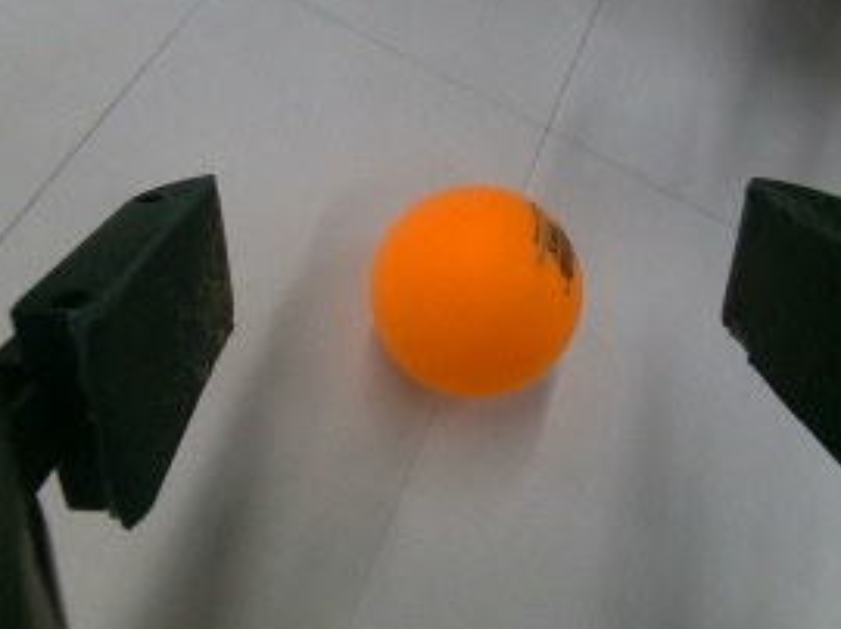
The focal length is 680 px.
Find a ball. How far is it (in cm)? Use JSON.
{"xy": [478, 291], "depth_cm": 11.3}
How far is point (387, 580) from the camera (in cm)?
12.6
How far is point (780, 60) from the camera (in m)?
0.22
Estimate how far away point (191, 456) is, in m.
0.12
